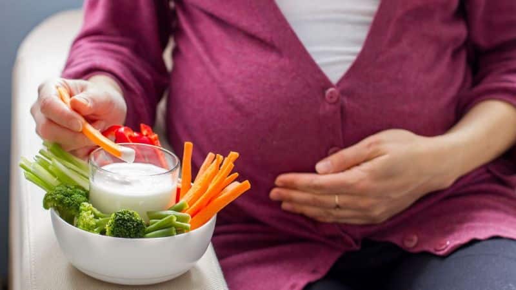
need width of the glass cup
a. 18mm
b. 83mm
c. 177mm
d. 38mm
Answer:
b.
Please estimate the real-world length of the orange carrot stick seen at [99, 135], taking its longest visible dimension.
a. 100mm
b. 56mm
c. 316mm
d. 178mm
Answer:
a.
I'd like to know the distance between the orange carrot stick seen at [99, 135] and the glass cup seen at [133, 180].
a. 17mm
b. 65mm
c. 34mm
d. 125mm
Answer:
b.
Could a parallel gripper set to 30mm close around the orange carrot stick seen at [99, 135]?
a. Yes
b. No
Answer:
a.
